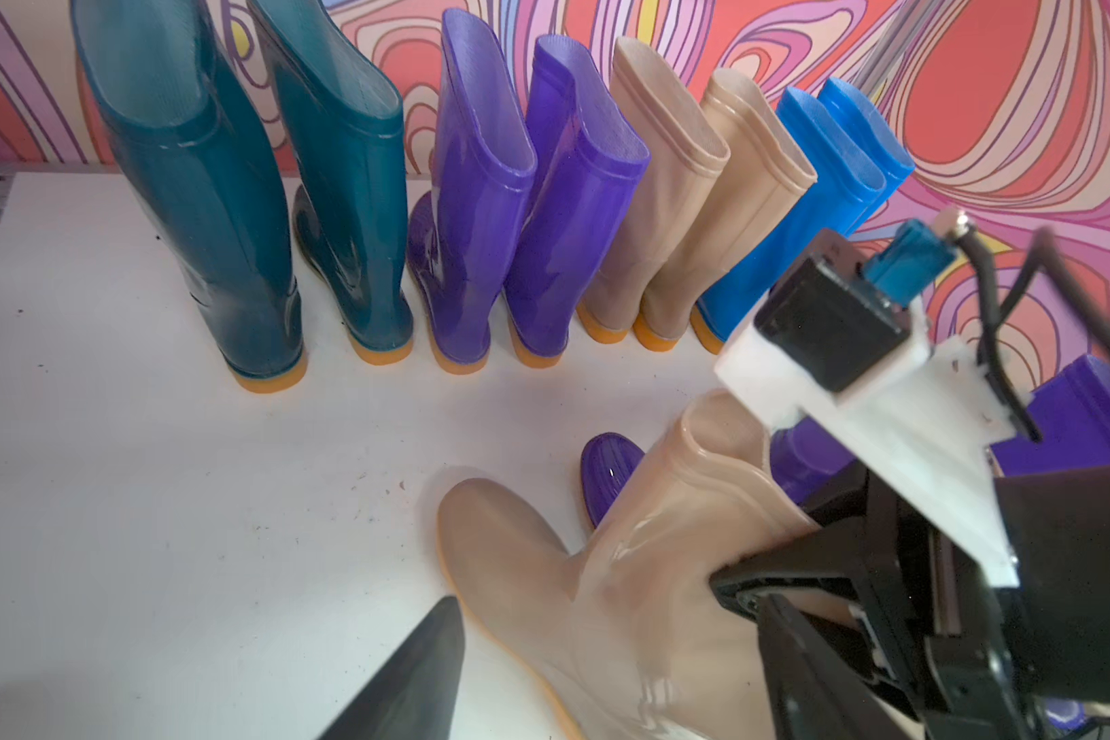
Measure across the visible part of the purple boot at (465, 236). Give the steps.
Actual size: about 28.2 cm
Endpoints: (444, 369), (497, 40)
Apparent size = sqrt((497 - 444)^2 + (369 - 40)^2) = 333 px
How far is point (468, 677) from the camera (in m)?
0.354
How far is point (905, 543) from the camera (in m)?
0.144
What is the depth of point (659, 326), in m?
0.569
